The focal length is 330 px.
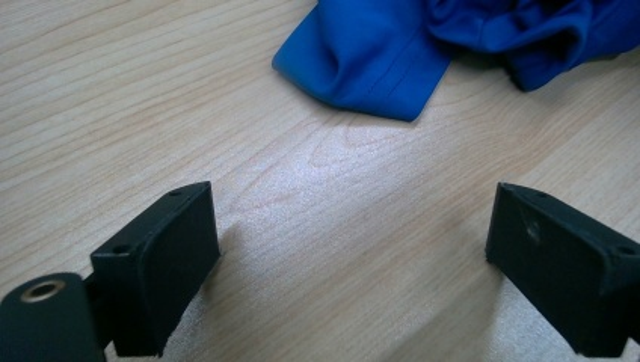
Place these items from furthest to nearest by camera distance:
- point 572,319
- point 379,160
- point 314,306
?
point 379,160
point 314,306
point 572,319

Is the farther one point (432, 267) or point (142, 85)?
point (142, 85)

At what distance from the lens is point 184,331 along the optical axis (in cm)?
9.0

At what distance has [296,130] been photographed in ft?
0.40

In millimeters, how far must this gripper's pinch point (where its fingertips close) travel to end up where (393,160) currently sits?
22

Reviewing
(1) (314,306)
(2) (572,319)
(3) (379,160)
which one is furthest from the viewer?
(3) (379,160)

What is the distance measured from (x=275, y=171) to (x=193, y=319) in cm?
5.2

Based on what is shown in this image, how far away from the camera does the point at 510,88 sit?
0.432 ft

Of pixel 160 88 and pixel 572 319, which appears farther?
pixel 160 88

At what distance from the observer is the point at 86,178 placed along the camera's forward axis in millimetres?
112

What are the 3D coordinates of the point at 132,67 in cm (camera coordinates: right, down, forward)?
(-7.9, -4.8, 13.7)

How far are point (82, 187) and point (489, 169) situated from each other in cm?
14.0

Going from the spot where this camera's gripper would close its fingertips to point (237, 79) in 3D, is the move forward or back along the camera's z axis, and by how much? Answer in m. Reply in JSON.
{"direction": "forward", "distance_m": 0.020}

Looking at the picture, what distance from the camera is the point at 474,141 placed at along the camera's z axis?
0.392 feet

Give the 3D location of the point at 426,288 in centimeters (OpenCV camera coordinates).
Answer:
(3.1, 3.1, 9.6)

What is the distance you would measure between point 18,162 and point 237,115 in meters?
0.08

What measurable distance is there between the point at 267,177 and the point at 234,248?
2.6 centimetres

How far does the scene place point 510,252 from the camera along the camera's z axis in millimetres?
80

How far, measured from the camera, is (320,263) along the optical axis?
0.325ft

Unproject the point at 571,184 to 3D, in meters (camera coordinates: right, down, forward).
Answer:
(0.086, 0.001, 0.111)

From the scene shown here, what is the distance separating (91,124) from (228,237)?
7.3cm

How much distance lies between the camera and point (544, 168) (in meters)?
0.11

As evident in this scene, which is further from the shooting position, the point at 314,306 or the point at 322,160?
the point at 322,160

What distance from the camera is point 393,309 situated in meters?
0.09

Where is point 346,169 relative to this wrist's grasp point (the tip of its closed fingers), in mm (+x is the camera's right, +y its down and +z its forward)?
(-1, -12, 1)

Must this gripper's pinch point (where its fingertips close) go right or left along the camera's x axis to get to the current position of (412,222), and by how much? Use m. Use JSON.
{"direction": "right", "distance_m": 0.020}

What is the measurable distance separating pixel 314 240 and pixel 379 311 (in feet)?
0.09
